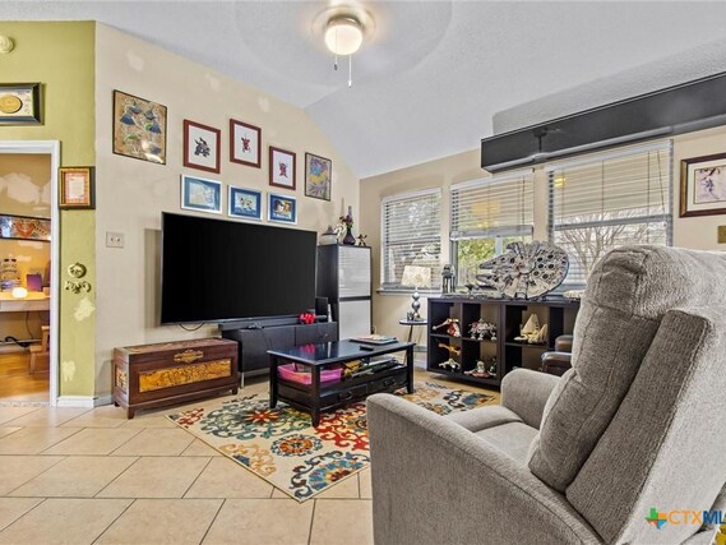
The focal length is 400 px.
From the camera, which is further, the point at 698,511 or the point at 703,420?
the point at 698,511

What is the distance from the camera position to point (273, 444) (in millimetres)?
2350

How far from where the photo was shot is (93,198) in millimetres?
3059

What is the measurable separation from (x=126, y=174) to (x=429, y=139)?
3.04 m

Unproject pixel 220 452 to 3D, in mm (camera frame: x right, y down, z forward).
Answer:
(-827, 1039, 2266)

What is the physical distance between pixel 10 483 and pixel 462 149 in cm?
445

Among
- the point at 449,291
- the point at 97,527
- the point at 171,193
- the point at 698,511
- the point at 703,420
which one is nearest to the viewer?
the point at 703,420

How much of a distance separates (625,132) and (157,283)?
4083 millimetres

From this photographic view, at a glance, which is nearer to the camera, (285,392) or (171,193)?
(285,392)

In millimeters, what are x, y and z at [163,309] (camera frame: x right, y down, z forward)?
(-1664, 309, 3255)

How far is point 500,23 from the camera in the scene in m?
3.04

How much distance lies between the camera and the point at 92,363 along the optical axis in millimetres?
3033

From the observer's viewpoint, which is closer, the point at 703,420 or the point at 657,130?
the point at 703,420

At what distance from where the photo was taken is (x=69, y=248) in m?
3.05

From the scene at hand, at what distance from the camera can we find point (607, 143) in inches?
134

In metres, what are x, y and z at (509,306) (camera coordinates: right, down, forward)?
(1.33, 0.32, 3.70)

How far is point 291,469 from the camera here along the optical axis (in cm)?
207

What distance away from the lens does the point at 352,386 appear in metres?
2.91

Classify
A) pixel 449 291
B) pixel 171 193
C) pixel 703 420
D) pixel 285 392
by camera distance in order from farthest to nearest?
pixel 449 291, pixel 171 193, pixel 285 392, pixel 703 420

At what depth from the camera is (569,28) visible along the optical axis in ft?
9.79

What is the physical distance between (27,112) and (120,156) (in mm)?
718

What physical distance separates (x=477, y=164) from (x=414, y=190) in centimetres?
85

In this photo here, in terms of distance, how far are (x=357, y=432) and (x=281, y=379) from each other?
0.69 meters
